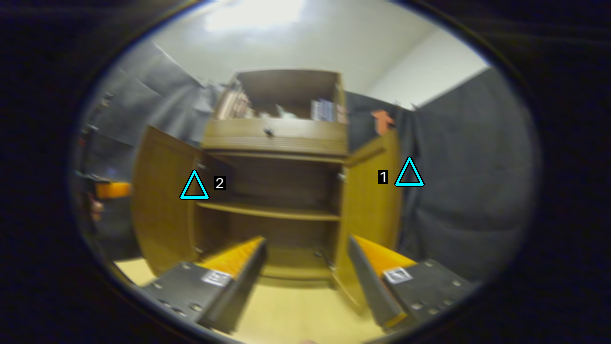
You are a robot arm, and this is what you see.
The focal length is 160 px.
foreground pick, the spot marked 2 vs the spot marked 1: the spot marked 2
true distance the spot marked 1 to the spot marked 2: 128 centimetres
